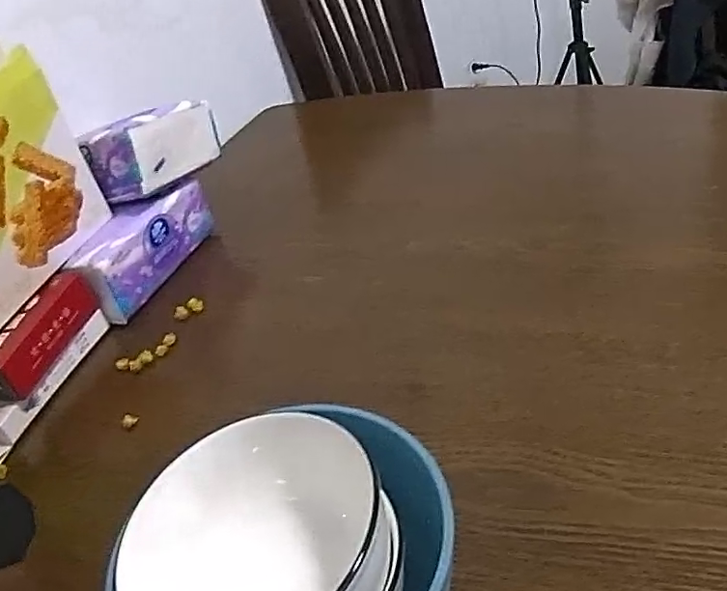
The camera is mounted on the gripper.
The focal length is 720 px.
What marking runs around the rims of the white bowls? A thin dark line runs around their rims.
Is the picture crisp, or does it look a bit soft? It looks a bit soft, with fine details such as small lettering smeared.
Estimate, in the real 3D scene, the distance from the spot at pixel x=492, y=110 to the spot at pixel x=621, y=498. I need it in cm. 52.1
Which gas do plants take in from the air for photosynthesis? Carbon dioxide
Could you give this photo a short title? Tabletop with bowls and packages
